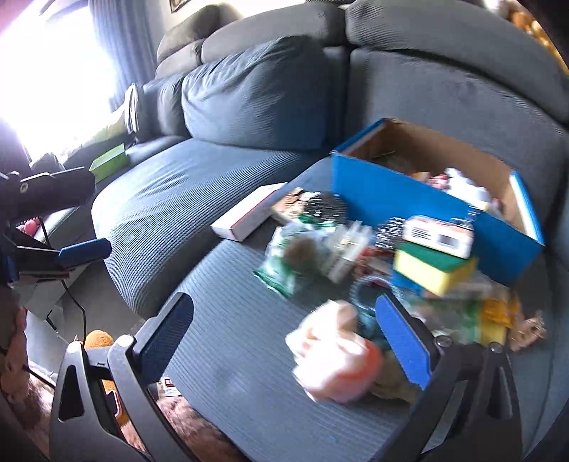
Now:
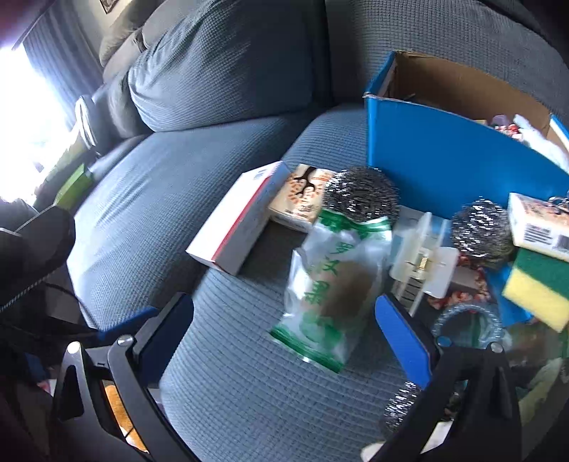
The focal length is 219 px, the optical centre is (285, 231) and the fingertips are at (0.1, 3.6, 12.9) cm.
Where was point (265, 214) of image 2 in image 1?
[267, 211]
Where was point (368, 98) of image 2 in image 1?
[333, 154]
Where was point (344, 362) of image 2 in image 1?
[292, 293]
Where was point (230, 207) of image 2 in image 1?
[246, 204]
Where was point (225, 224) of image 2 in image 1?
[240, 214]
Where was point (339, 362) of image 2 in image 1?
[288, 292]
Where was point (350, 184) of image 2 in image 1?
[319, 200]
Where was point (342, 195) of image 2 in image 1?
[313, 206]
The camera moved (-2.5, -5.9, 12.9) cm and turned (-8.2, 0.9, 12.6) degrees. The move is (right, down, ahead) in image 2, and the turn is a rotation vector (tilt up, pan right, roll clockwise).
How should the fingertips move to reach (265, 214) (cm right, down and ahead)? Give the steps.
Match in image 1: (267, 211)
Lens distortion: small
With the camera's turn undone = (267, 211) rotated by (8.2, -0.9, -12.6) degrees = (256, 184)
Parallax in y = 184 − 214 = -30 px
Pixels from centre = 184 − 231 = -47 px
Depth = (focal length × move down − pixels from centre × move ahead) / parallax = (219 × (-5.9) − (-47) × 12.9) / (-30) = (-1292.1 − (-606.3)) / (-30) = -685.8 / (-30) = 22.9 cm
Right of the camera ≈ -2.2 cm
Down from the camera ≈ -1.9 cm
Offset = (right, down, depth) − fingertips = (-2.2, -1.9, 22.9) − (0.1, 3.6, 12.9) = (-2.3, -5.5, 10.0) cm
If I closed now, would that point be between the fingertips? no
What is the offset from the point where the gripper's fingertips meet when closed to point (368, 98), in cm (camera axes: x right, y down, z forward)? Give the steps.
Match in image 1: (333, 154)
Lens distortion: too large to triangulate
Depth ≈ 12.1 cm
Right of the camera ≈ 5.6 cm
Down from the camera ≈ -9.0 cm
Offset = (right, down, depth) − fingertips = (5.6, -9.0, 12.1) − (0.1, 3.6, 12.9) = (5.5, -12.6, -0.8) cm
If I closed now, would that point be between the fingertips? no
